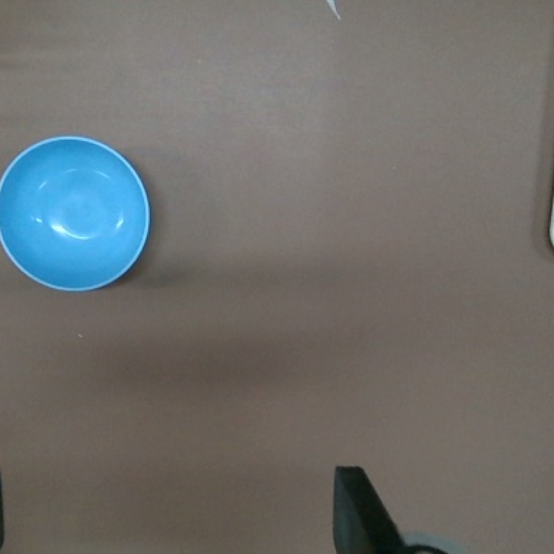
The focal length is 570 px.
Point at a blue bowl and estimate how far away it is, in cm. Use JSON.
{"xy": [70, 202], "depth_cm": 52.6}
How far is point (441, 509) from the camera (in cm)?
59.4
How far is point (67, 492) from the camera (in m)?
0.590
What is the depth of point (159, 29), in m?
0.514
